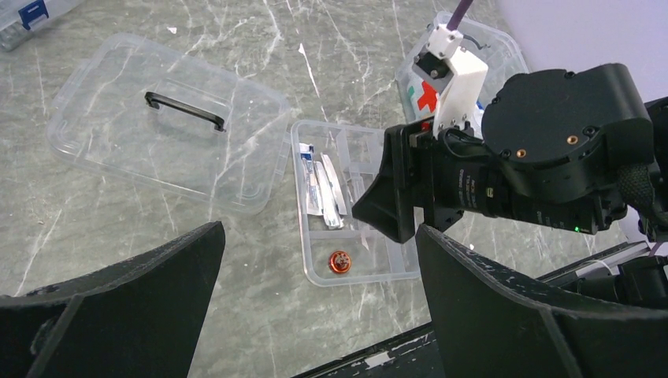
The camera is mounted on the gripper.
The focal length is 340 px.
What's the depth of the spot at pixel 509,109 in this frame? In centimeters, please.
18.3
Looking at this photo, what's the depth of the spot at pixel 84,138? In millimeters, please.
339
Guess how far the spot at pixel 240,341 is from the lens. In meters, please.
0.325
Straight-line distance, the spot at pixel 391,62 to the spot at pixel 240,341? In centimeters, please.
49.1
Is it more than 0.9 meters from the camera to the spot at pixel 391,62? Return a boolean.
false
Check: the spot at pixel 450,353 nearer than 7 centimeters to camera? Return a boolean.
false
